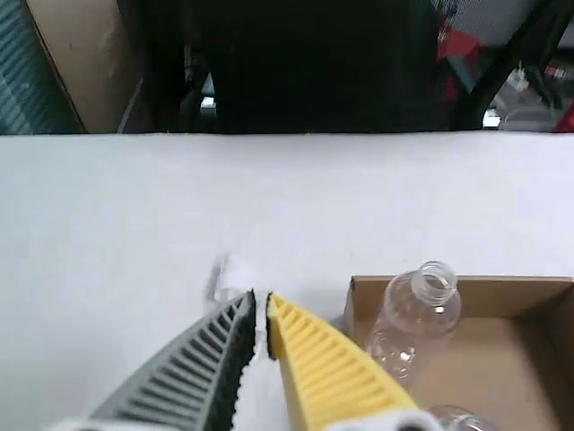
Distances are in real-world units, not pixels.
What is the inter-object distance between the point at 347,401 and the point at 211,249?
0.29 meters

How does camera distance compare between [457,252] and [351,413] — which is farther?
[457,252]

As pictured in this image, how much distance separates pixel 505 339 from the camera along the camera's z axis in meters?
0.30

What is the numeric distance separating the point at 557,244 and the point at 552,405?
0.499 feet

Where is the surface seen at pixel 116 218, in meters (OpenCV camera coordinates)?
(-0.153, 0.007, 0.383)

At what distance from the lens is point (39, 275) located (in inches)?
13.67

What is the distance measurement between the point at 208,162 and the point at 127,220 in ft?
0.33

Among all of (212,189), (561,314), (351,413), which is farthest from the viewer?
(212,189)

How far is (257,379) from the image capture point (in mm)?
285

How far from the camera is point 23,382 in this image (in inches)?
11.69

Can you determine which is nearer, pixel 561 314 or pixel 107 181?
pixel 561 314

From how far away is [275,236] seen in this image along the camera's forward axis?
0.37 metres

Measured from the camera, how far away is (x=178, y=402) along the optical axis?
81 mm

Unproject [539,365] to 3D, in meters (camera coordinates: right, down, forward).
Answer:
(0.189, 0.112, 0.296)

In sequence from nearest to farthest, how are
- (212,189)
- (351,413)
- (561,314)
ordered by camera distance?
(351,413) < (561,314) < (212,189)

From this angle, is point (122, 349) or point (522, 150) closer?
point (122, 349)

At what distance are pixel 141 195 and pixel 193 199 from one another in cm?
5.2

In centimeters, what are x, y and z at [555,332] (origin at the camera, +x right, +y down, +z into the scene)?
(20.3, 8.9, 29.9)

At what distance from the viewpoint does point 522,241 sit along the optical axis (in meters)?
0.37

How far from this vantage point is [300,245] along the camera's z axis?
36.6cm

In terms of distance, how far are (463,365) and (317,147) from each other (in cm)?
25.3

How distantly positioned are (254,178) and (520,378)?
0.28 meters

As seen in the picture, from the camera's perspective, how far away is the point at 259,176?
1.368 feet
